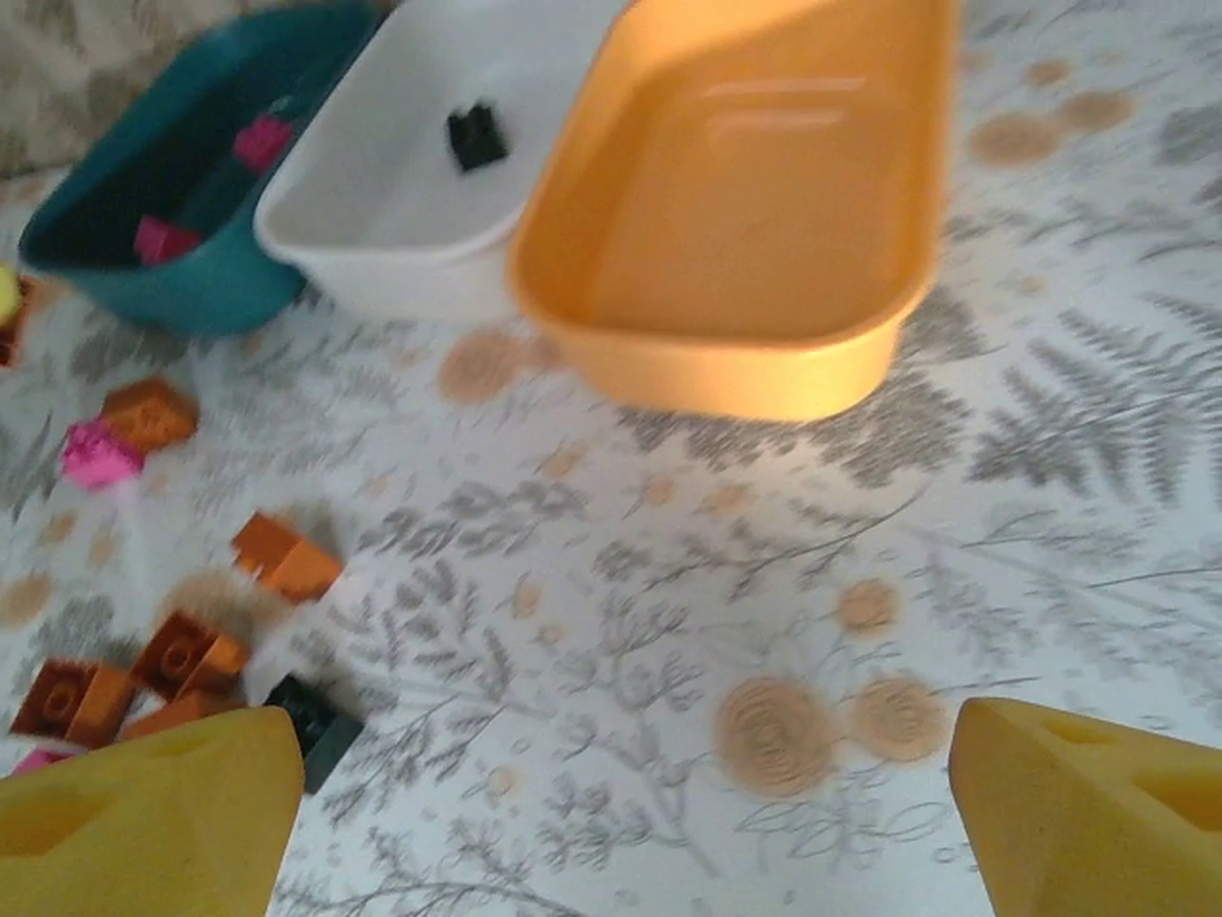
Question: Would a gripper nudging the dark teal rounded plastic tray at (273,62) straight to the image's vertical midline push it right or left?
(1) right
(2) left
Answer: (1) right

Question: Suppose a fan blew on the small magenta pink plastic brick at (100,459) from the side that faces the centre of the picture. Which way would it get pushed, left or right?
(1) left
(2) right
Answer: (1) left

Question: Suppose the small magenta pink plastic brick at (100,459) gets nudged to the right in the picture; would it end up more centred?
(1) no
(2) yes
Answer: (2) yes

